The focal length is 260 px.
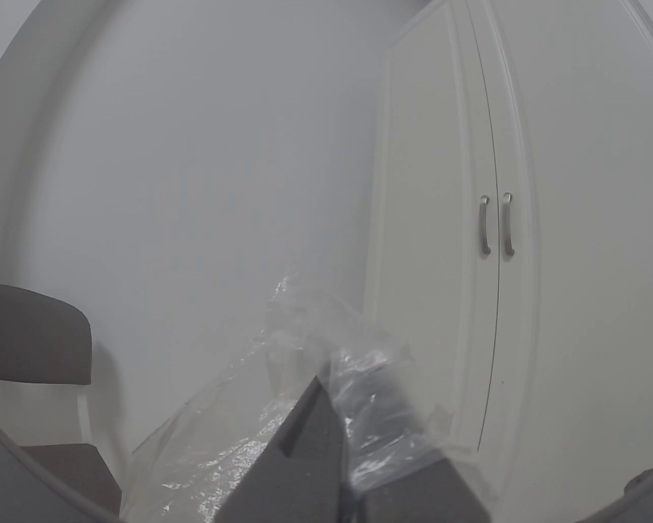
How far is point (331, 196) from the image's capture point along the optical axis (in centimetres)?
100.3

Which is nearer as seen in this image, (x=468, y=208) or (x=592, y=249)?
(x=592, y=249)

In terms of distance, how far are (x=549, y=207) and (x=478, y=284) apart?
17.5 cm

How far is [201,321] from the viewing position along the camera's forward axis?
0.77m

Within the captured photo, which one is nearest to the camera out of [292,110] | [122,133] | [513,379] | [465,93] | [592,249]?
[592,249]

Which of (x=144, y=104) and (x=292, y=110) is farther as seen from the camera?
(x=292, y=110)

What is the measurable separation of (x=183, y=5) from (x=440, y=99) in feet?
3.44

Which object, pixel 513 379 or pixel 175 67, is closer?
pixel 513 379

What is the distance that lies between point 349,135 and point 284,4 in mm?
735

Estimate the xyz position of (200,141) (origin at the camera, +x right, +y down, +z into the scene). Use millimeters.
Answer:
(-415, -374, 755)

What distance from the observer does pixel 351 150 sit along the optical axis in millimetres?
1052

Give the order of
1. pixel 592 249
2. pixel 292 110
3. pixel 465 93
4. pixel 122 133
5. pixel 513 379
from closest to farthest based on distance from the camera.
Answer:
pixel 592 249, pixel 513 379, pixel 465 93, pixel 122 133, pixel 292 110

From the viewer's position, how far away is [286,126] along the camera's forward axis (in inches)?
35.63

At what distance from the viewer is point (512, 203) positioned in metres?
0.37

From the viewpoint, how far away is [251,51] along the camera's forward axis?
2.685 ft

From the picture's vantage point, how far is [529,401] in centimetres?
31.5

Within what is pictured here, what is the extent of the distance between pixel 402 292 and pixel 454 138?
1.164 ft

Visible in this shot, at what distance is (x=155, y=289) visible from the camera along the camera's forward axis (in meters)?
0.70

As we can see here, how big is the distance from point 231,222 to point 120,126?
471 mm

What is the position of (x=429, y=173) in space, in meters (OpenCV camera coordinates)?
(0.226, -0.191, 0.529)

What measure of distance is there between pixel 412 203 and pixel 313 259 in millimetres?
477

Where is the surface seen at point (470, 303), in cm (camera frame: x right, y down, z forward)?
(25.2, 8.1, 42.7)

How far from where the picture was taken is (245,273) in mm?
839
